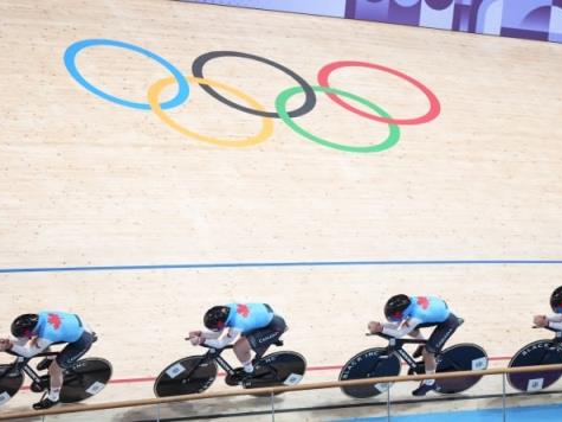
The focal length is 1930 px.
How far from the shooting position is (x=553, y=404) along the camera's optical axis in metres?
11.5

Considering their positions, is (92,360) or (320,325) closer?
(92,360)

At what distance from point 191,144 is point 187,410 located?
9.03 m

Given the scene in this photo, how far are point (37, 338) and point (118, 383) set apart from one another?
176 centimetres

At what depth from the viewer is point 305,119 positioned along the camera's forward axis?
20.3m

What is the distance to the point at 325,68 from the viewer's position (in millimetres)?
22246

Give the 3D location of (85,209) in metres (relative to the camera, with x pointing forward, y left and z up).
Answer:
(16.72, 1.69, 0.02)

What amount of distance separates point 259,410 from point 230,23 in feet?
44.8

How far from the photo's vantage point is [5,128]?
706 inches

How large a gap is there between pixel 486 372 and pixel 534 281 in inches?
265

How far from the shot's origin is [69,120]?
18.5m

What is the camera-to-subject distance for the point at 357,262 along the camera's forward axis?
55.2ft

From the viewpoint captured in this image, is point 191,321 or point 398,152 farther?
point 398,152

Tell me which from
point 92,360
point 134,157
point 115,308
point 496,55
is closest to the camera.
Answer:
point 92,360

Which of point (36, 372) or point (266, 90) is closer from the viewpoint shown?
point (36, 372)

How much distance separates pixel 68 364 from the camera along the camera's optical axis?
1193 cm

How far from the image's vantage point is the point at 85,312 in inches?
577

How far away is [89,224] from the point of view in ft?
53.9

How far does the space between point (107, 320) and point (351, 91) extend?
25.1 feet

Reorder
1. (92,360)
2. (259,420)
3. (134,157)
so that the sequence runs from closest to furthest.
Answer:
(259,420), (92,360), (134,157)

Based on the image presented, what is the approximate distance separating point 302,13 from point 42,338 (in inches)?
518

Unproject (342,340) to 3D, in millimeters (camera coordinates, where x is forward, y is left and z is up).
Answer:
(14878, -474, -997)

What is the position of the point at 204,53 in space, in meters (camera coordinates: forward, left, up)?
(21.56, 0.86, 1.75)
